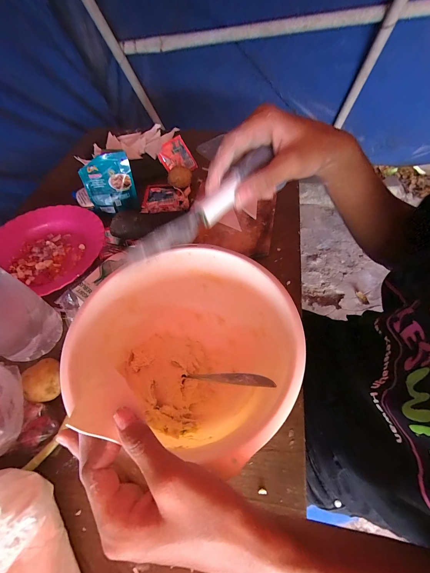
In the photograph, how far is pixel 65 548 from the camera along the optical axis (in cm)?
23.9

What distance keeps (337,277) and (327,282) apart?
0.071 meters

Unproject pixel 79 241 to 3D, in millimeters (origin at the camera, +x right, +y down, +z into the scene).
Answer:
(-259, -87, 483)

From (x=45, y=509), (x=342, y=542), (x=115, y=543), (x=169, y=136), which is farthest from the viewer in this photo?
(x=169, y=136)

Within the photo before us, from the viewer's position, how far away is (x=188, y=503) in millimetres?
151

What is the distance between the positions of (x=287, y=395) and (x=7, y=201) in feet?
2.898

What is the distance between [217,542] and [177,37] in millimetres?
1424

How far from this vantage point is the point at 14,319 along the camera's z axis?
31.0 cm

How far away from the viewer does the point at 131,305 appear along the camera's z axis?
343mm

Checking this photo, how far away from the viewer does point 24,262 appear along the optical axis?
451mm

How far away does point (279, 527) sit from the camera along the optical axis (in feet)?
0.558

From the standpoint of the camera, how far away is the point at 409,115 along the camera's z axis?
1.216 meters

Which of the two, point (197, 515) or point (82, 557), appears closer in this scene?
point (197, 515)

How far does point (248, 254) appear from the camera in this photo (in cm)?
44.0

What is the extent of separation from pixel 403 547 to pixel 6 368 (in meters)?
0.420

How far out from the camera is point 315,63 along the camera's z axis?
105.7 cm

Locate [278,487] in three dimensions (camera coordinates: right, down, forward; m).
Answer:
(0.067, 0.214, 0.268)

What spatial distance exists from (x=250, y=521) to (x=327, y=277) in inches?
52.60

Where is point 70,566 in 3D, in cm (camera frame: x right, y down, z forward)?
(-13.4, 26.0, 23.3)

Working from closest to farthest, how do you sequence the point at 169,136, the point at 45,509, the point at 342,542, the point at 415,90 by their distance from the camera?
1. the point at 342,542
2. the point at 45,509
3. the point at 169,136
4. the point at 415,90

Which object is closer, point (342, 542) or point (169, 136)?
point (342, 542)

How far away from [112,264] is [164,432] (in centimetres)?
25.2

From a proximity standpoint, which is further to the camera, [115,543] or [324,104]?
[324,104]
